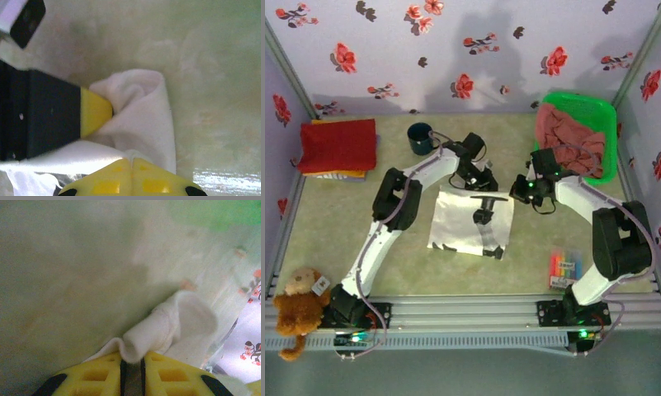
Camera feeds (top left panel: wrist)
Input: Find the depth of the white t-shirt at (147, 109). Report lengths in centimetres. Roughly is fine. Say it as you would aloud.
Output: Thirteen centimetres.
Input: How far is the spot at (197, 13) from me, looking through this camera (centimetres)? Roughly is fine. Say it as you would aloud.
Output: Twelve centimetres.
Input: Does the spot at (19, 174) appear deeper in the image than the spot at (201, 76)? True or false?
Output: True.
Input: Tell me how far into the scene the spot at (176, 105) sits, measured from the camera. Report lengths in centimetres. Roughly is fine. Say it as you would aloud.
Output: Fourteen centimetres.
Input: what's the real distance the spot at (245, 115) to the white t-shirt at (147, 109)
Report lengths in centimetres. Roughly is fine. Say it as you would aloud.
Output: Seven centimetres.
Input: Tell me the distance from the viewpoint to the spot at (92, 177). Report lengths in centimetres. Roughly is fine. Say it as you would aloud.
Output: Seven centimetres.
Input: Report the depth value at the spot at (245, 115). Report lengths in centimetres. Roughly is fine. Say it as you would aloud.
Output: Eleven centimetres.
